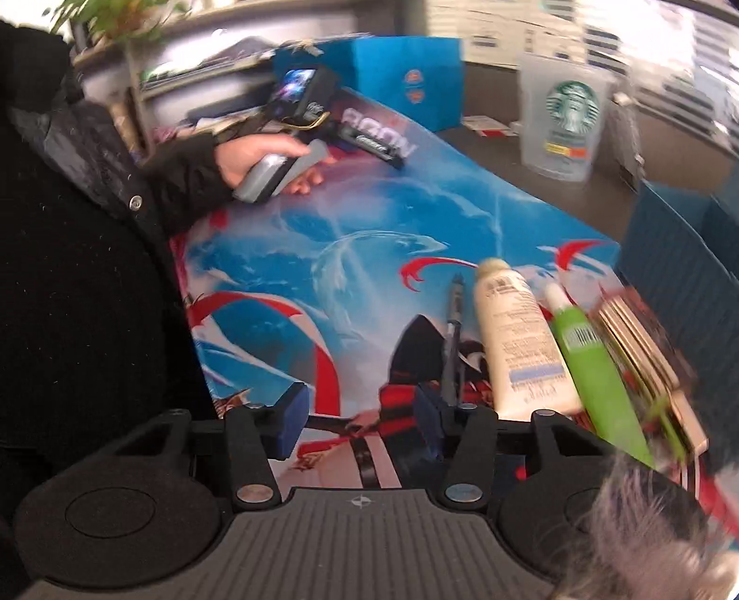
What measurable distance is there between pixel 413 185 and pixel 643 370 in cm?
34.4

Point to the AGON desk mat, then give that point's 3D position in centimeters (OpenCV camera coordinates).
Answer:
(371, 256), at (0.2, -4.0, 31.8)

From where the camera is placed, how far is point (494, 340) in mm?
205

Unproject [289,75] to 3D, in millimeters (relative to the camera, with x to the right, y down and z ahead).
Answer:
(-98, -284, 372)

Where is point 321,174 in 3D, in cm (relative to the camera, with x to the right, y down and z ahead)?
(-6.2, -16.2, 43.4)

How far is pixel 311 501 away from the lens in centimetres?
5.1

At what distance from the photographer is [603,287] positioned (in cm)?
26.6

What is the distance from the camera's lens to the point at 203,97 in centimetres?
94.4

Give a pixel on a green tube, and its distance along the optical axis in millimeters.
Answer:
[592,365], 189 millimeters

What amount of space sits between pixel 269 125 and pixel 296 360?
0.318 meters

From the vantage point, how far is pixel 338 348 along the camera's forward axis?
23.9cm

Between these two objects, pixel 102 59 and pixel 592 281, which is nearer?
pixel 592 281

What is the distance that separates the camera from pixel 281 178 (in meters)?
0.412

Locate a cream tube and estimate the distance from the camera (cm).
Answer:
(519, 342), 19.9 cm

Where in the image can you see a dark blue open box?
(690, 256)

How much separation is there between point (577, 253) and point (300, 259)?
0.272 m

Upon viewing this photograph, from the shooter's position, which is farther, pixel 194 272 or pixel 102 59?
pixel 102 59

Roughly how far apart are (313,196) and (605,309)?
0.345 metres

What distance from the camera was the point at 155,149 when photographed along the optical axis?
0.785 m

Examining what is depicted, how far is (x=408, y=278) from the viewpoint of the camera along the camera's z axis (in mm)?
291

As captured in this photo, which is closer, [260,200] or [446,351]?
[446,351]

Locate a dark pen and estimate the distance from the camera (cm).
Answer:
[453,333], 23.6 cm
